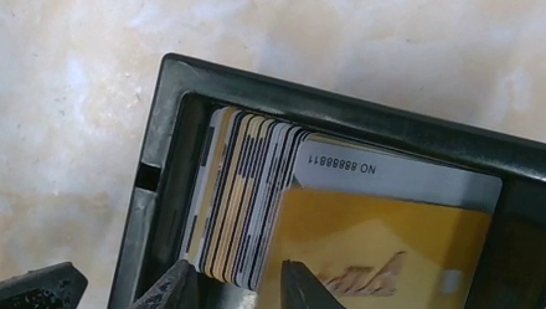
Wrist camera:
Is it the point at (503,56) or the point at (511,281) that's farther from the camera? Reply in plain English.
The point at (503,56) lies farther out.
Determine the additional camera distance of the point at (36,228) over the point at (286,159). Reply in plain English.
Estimated 3.6 inches.
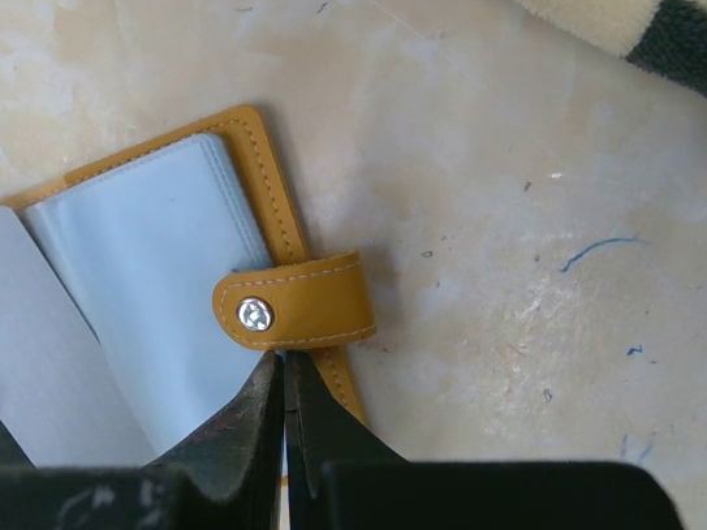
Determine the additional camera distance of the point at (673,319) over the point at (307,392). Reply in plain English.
Estimated 1.4 inches.
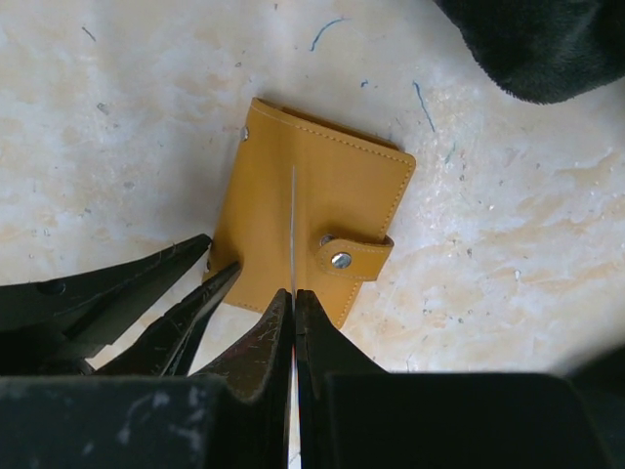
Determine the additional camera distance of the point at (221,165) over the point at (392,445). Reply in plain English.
Estimated 6.9 inches.
